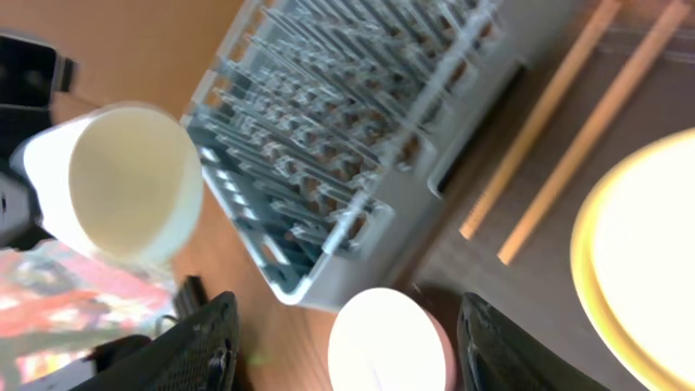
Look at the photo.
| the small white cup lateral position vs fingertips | left 10.5 cm |
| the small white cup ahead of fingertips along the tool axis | 7.4 cm |
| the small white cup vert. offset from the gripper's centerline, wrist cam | up 1.8 cm |
